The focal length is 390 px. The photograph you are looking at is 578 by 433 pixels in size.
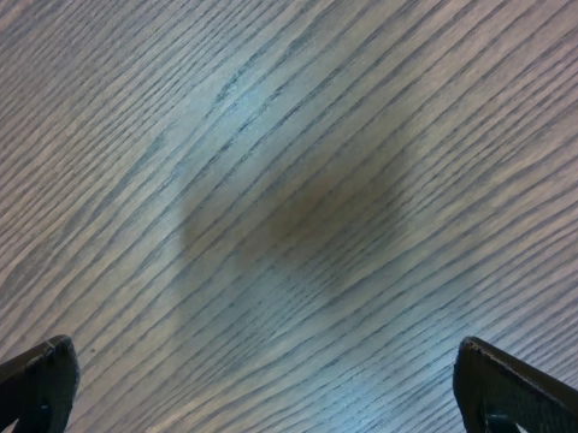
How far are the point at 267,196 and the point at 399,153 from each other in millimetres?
69

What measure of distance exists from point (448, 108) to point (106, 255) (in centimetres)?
19.1

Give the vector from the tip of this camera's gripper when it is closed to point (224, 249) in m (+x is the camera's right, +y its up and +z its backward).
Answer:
(-0.028, 0.017, -0.110)

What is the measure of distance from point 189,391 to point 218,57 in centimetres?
18.1

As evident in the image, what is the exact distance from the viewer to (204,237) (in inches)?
8.00

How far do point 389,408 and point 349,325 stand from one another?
5.4cm

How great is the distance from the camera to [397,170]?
0.20 metres

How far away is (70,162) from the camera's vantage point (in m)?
0.20

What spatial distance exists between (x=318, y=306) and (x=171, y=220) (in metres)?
0.09

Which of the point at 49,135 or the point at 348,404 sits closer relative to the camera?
the point at 49,135

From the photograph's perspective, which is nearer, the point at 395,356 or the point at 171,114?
the point at 171,114

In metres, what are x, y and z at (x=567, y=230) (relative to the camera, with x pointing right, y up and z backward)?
(0.140, -0.007, -0.204)

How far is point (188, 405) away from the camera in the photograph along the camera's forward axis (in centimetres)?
21.8

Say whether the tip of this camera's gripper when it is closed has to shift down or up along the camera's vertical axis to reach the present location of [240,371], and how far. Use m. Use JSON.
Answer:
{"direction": "down", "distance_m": 0.051}

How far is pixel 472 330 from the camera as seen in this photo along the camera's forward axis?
21.2 centimetres

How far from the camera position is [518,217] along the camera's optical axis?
20.3 centimetres

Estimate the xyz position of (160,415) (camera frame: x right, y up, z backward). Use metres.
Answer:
(-0.074, -0.114, -0.219)

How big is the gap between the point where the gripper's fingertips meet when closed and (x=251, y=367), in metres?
0.13

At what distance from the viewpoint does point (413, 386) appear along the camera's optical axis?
217 mm

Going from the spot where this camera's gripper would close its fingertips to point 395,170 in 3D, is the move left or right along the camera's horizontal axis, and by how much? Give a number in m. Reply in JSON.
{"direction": "right", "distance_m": 0.059}

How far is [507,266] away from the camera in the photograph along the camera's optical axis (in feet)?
0.68

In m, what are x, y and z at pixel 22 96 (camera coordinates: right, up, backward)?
(-0.138, 0.062, -0.191)

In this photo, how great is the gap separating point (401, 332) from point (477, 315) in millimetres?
40

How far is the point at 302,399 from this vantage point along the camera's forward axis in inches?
8.57
